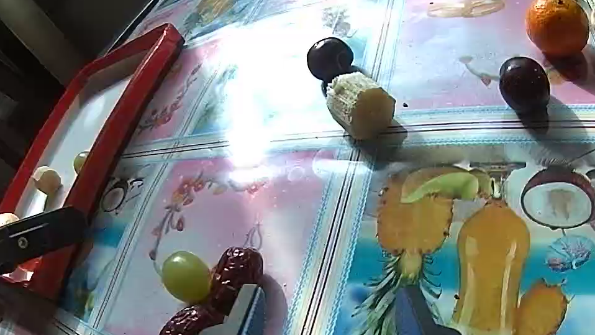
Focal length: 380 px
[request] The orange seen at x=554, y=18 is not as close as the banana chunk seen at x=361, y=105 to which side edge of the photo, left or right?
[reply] Left.
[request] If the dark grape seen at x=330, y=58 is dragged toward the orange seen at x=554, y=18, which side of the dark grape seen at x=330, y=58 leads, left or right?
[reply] Right.
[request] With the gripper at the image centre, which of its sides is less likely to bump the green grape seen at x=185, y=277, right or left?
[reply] Right.
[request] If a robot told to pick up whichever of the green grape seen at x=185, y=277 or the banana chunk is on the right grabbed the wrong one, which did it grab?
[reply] The green grape.
